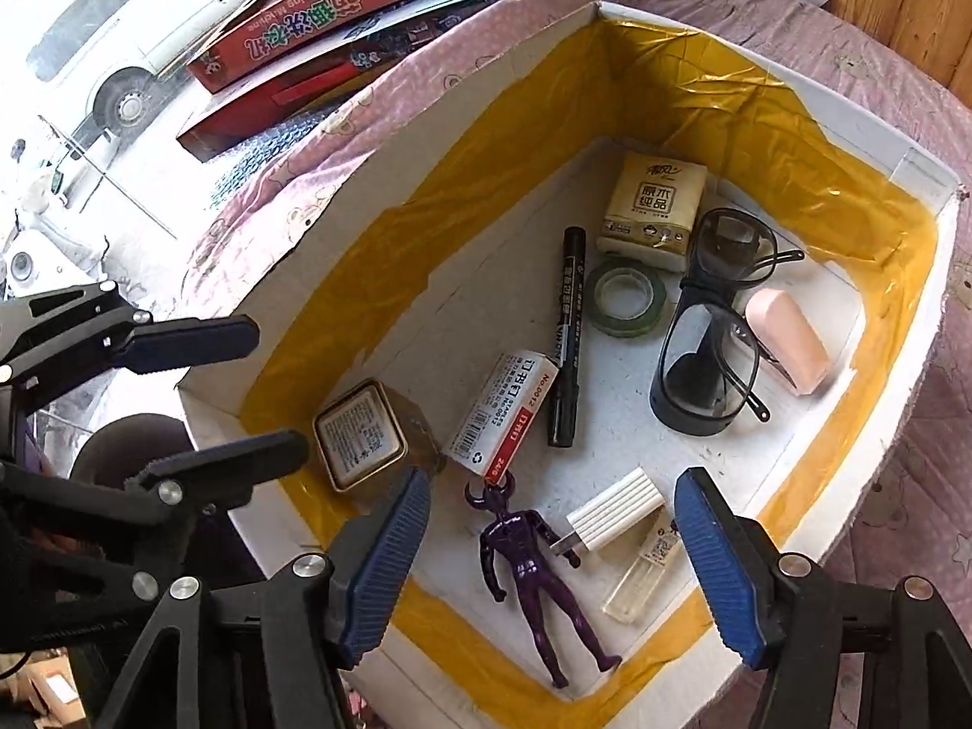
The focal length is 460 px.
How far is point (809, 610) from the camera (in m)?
0.062
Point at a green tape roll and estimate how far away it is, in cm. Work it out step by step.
Pixel: (630, 296)
Edges: (587, 298), (667, 298)
Span in pixels = 667 - 587 = 80 px
True span ≈ 4.6 cm
Depth = focal length · true span / span in pixels = 460 · 4.6 / 80 = 26.4 cm
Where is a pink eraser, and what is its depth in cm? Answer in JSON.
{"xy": [787, 339], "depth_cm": 20.9}
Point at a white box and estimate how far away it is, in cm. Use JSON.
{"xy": [918, 326], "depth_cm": 13.1}
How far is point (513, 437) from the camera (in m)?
0.225
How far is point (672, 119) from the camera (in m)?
0.253
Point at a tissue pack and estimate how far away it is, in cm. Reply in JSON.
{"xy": [654, 201], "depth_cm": 26.0}
